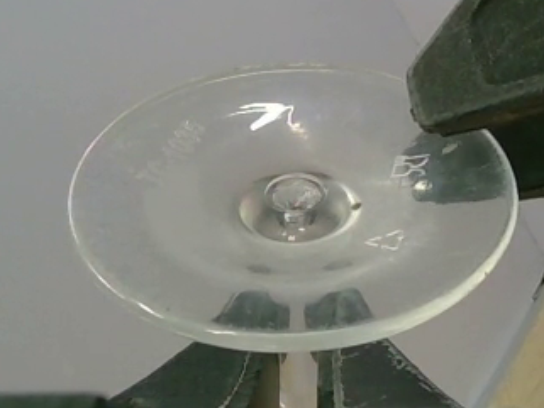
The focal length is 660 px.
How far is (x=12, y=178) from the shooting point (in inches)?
20.90

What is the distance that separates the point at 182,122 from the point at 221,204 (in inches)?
0.75

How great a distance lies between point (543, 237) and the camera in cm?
87.0

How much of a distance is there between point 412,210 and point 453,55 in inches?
1.07

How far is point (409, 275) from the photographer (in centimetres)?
8.9

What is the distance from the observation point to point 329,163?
0.109 meters

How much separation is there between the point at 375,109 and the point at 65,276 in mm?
475

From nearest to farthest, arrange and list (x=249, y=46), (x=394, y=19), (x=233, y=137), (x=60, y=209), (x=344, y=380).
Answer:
(x=344, y=380)
(x=233, y=137)
(x=60, y=209)
(x=249, y=46)
(x=394, y=19)

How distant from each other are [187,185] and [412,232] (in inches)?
1.37

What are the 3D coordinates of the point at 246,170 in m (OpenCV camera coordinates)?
(-0.004, -0.006, 0.107)

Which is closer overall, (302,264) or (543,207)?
(302,264)

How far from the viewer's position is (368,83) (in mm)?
119

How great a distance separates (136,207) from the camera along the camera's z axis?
97 millimetres

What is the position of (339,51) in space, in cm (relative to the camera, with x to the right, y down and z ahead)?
(7.5, -16.8, 71.8)

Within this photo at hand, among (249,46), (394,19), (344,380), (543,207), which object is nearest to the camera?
(344,380)

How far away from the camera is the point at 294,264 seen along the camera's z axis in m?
0.092

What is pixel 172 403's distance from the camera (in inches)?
3.05

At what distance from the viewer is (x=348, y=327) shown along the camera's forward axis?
7.9 cm

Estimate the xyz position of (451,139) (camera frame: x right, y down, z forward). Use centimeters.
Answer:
(3.1, -1.1, 11.2)

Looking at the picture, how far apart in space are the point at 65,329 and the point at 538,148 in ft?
1.569

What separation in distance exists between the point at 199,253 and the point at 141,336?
20.09 inches
